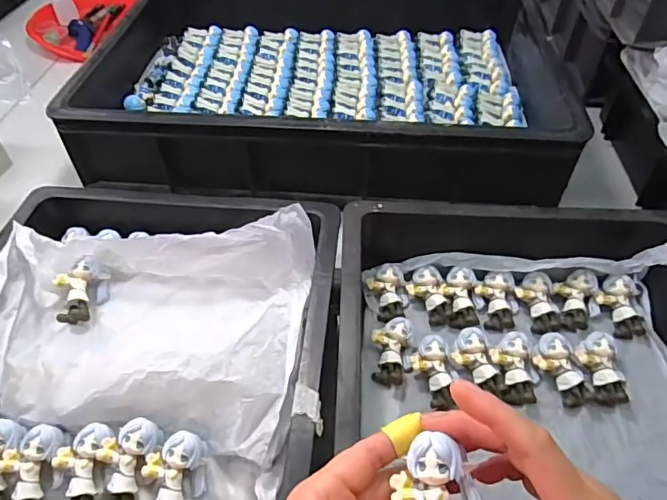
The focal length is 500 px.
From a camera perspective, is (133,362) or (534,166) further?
(534,166)

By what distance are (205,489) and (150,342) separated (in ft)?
0.375

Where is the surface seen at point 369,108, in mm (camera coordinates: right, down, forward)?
(47, -187, 665)

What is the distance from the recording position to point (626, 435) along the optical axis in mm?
421

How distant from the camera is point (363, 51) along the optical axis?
769 mm

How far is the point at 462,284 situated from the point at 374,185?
0.155 m

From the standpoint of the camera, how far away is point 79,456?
349 millimetres

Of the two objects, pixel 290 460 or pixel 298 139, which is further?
pixel 298 139

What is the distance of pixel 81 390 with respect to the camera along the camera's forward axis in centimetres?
36.9

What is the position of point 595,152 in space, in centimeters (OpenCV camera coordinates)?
(35.0, -13.1, 68.8)

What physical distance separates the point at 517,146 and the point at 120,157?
44.3 centimetres

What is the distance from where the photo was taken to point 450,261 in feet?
1.662

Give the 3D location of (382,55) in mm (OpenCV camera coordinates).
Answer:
(73, -296, 764)

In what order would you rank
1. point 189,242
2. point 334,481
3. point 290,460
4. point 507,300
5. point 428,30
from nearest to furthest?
point 334,481 < point 290,460 < point 189,242 < point 507,300 < point 428,30

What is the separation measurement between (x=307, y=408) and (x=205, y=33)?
0.680 metres

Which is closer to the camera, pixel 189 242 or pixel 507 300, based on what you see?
pixel 189 242

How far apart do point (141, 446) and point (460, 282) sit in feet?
1.052

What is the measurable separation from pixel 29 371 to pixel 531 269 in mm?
452

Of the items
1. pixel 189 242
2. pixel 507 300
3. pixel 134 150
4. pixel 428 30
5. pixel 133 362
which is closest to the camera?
pixel 133 362

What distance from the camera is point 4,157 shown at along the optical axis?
2.166 feet

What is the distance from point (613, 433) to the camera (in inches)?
16.62

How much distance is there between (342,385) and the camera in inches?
13.78

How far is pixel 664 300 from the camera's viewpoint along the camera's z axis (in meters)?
0.474
